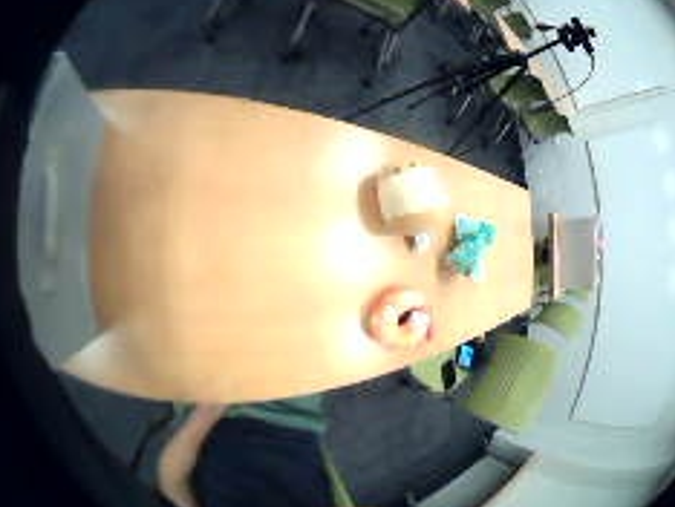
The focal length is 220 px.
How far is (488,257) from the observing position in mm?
491

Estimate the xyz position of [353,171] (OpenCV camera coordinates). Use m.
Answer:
(0.024, -0.133, 0.337)

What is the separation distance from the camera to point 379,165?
0.356 metres

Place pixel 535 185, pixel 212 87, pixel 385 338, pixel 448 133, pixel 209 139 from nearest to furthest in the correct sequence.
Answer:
pixel 209 139
pixel 385 338
pixel 212 87
pixel 448 133
pixel 535 185

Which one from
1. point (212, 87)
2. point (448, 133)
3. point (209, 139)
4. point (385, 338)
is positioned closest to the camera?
point (209, 139)

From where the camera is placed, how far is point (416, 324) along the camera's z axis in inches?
13.25

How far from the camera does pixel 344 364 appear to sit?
33.8cm

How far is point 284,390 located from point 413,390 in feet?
4.605

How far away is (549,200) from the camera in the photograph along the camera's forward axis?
5.949ft

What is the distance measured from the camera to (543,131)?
1.312m

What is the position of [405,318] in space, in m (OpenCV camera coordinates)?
(0.116, 0.114, 0.359)

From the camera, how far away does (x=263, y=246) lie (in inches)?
11.40

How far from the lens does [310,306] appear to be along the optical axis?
316 millimetres

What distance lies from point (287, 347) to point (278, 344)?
0.014 m

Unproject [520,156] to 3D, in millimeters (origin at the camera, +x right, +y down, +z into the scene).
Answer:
(2287, -1233, 2000)

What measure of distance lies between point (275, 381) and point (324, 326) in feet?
0.372

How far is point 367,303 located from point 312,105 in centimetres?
115.6

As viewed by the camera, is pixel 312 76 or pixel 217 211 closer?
pixel 217 211

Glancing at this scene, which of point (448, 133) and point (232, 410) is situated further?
point (448, 133)

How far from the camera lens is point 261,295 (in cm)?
29.0

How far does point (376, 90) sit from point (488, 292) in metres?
1.399

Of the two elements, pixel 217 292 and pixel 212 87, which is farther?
pixel 212 87

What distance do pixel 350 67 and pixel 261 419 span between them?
1.757m
